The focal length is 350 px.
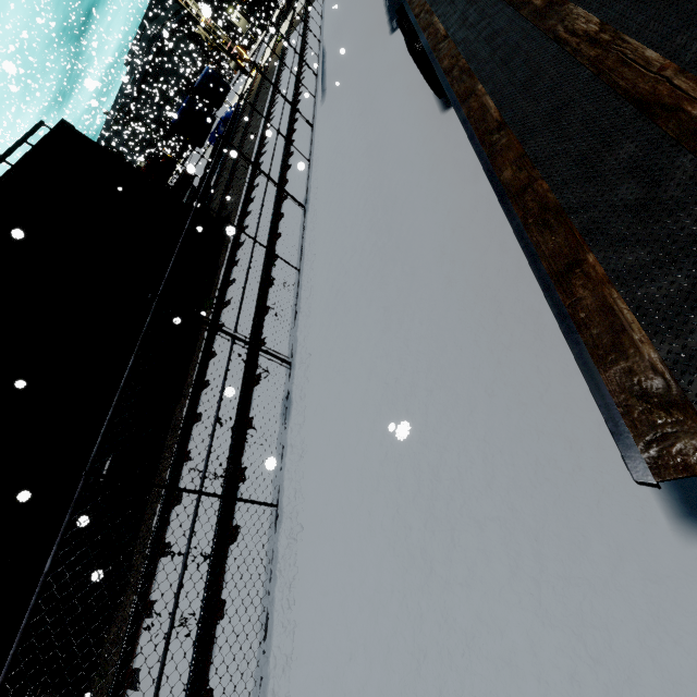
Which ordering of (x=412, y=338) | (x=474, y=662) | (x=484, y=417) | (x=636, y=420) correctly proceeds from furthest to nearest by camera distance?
1. (x=412, y=338)
2. (x=484, y=417)
3. (x=474, y=662)
4. (x=636, y=420)

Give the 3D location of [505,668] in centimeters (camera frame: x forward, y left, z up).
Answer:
(231, -104, -212)

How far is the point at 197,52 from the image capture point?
5319 centimetres

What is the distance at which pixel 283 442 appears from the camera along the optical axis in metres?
4.66

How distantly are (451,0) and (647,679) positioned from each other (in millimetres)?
6001

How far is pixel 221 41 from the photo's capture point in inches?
1156

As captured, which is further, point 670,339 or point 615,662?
point 615,662

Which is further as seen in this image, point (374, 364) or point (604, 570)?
point (374, 364)

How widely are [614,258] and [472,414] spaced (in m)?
2.05

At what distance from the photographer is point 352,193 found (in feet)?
22.4

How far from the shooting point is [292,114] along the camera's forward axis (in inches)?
470

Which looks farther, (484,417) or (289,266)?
(289,266)

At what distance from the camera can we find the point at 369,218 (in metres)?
6.03

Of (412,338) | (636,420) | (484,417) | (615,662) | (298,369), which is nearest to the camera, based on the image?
(636,420)

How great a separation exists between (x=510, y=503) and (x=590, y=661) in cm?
95

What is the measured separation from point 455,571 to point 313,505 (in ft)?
5.58

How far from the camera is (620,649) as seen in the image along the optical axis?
2.06m

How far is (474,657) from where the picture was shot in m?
2.41

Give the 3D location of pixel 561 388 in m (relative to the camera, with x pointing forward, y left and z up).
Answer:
(2.90, -1.77, -0.33)

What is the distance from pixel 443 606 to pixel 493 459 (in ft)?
3.89

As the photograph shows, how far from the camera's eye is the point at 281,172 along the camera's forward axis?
963 cm

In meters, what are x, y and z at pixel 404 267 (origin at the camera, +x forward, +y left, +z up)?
(5.02, -0.81, 1.17)

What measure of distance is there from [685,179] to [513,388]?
205 cm
